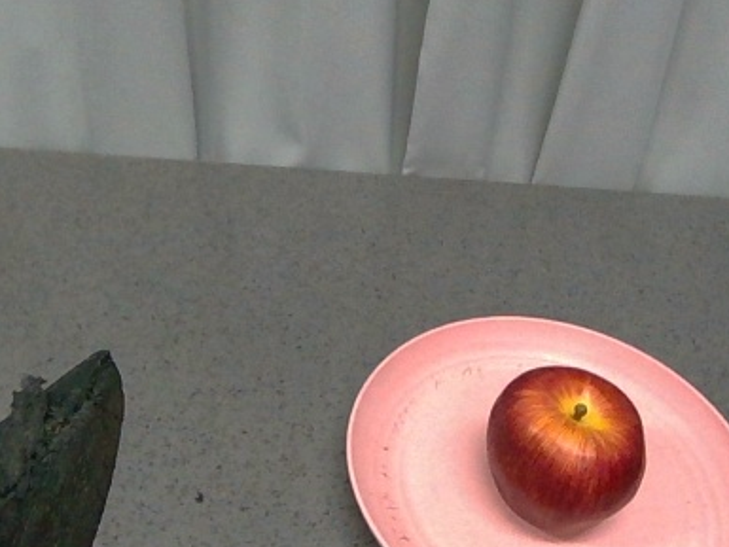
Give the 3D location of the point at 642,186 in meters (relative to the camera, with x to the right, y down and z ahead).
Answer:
(0.273, -0.085, 0.737)

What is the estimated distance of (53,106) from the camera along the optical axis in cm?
70.5

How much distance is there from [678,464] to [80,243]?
1.521ft

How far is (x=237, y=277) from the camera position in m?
0.584

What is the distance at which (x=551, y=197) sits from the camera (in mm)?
712

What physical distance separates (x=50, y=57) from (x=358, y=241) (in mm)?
331

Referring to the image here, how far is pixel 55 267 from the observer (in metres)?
0.580

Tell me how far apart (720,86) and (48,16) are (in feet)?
1.970

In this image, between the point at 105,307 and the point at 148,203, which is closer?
the point at 105,307

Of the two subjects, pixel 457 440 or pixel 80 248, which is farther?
pixel 80 248

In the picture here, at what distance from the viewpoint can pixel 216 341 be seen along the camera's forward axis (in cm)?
52.1

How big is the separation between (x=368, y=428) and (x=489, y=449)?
7.3cm

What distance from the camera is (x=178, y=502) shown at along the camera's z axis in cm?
41.3

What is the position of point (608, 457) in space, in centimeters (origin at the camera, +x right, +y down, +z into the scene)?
(11.8, 8.8, 36.8)

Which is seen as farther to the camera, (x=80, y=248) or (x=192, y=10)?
(x=192, y=10)

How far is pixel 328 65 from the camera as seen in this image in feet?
2.202

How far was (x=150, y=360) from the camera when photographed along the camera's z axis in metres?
0.502

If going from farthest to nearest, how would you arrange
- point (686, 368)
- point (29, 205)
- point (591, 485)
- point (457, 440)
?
point (29, 205) → point (686, 368) → point (457, 440) → point (591, 485)

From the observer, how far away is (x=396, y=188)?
70.9cm

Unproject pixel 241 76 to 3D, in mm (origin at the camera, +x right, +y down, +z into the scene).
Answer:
(-113, -181, 687)

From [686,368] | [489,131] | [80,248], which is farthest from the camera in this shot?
[489,131]

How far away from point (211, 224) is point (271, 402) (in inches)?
8.57

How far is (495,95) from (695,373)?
300mm
